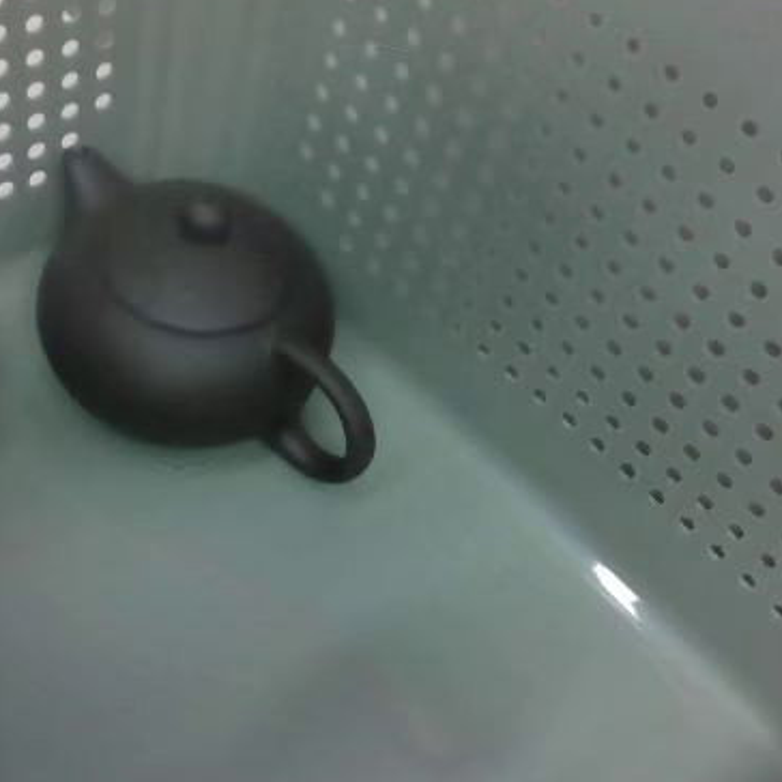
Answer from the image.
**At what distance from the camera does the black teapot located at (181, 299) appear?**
Approximately 33.0cm.

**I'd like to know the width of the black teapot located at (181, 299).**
Roughly 8.0cm.

